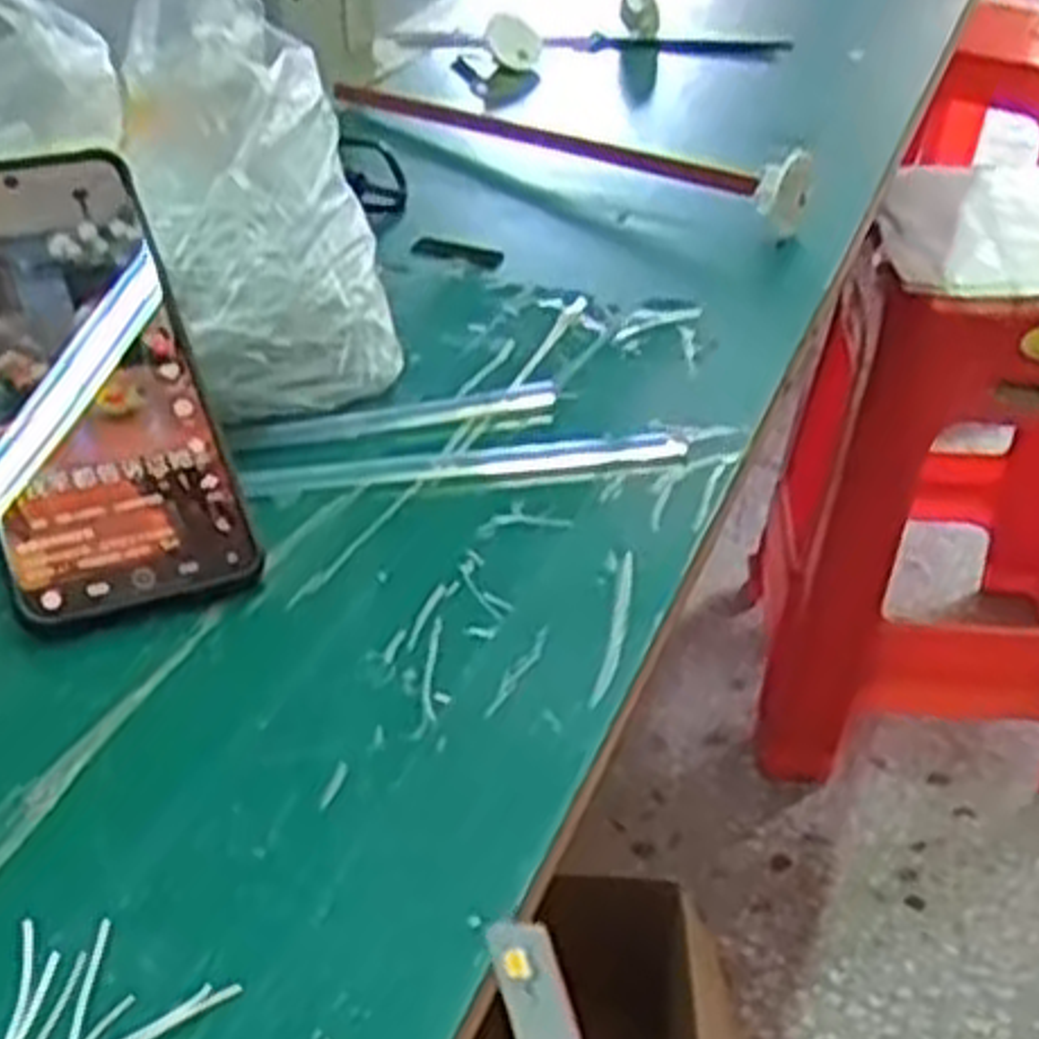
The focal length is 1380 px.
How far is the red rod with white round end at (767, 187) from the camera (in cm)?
71.6
